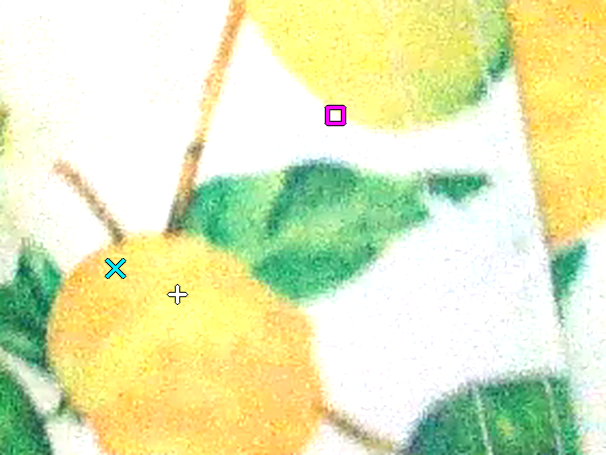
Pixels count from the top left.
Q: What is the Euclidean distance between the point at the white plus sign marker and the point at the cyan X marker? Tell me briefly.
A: Roughly 0.7 cm in a straight line.
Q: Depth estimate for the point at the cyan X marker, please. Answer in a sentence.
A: It's 8.8 cm away.
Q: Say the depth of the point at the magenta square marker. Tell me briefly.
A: Looks like 8.5 cm.
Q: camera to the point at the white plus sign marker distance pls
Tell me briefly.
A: Somewhere near 8.8 cm.
